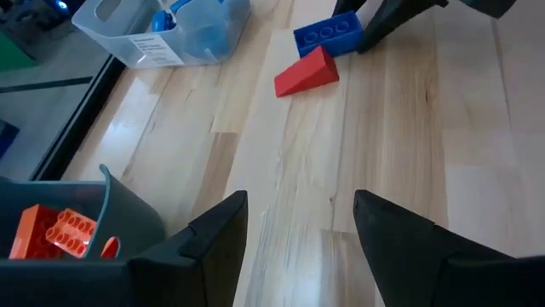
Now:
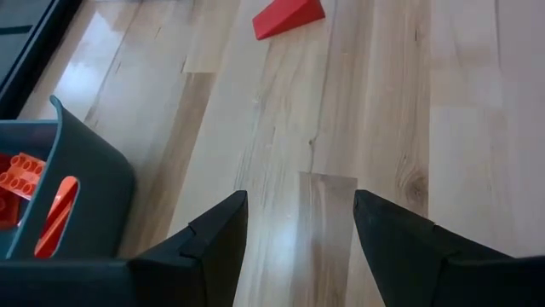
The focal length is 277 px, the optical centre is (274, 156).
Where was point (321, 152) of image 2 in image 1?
[341, 210]
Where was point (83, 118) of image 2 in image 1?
[120, 176]
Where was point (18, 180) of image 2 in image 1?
[63, 235]
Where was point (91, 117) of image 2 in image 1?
[127, 174]
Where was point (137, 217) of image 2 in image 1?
hidden
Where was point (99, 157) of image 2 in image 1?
[136, 217]
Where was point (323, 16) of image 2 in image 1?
[337, 79]
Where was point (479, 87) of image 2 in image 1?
[493, 145]
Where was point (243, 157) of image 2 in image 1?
[267, 214]
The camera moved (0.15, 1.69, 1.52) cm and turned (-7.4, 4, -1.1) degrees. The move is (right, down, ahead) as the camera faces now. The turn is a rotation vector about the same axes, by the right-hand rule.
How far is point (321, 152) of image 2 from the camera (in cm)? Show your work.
In image 1: (341, 210)
Lens distortion: small
Corrected for the turn = (341, 210) rotated by (7.4, -4, 1.1) degrees = (319, 174)
Shift in y = 174 - 152 = 22 px
Pixels from centre = 174 - 156 = 18 px
Depth = (focal length * move down - pixels from centre * move ahead) / shift = (277 * 1.69 - 18 * 1.52) / 22 = (468.13 - 27.36) / 22 = 440.77 / 22 = 20.0 cm
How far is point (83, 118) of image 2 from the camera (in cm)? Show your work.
In image 1: (120, 176)
Lens distortion: small
Corrected for the turn = (120, 176) rotated by (7.4, -4, 1.1) degrees = (94, 137)
Shift in y = 137 - 118 = 19 px
Pixels from centre = 137 - 156 = -19 px
Depth = (focal length * move down - pixels from centre * move ahead) / shift = (277 * 1.69 - (-19) * 1.52) / 19 = (468.13 - (-28.88)) / 19 = 497.01 / 19 = 26.2 cm
